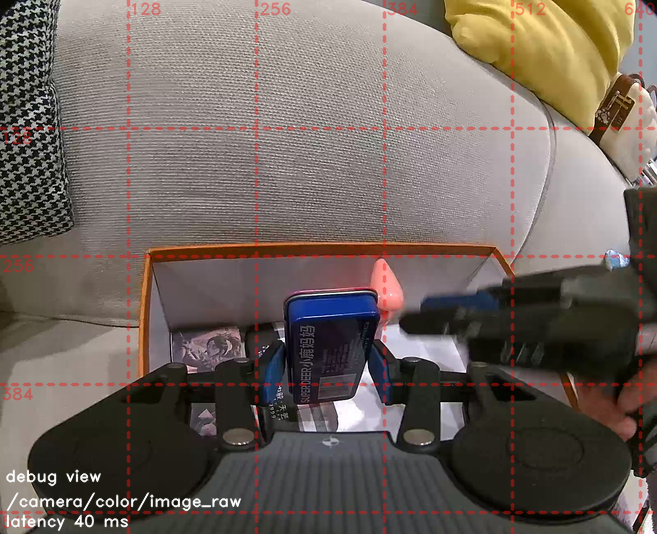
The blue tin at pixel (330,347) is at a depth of 5.1in.
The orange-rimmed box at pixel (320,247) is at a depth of 7.6in.
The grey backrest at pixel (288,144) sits 7.9in from the camera.
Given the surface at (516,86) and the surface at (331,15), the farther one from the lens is the surface at (516,86).
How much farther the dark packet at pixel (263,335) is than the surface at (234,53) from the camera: 3.2in.
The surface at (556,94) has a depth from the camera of 11.0in.
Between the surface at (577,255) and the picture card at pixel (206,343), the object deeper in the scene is the surface at (577,255).
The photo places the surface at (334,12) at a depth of 6.4in.
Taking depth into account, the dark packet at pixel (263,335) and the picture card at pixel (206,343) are 1.8in apart.
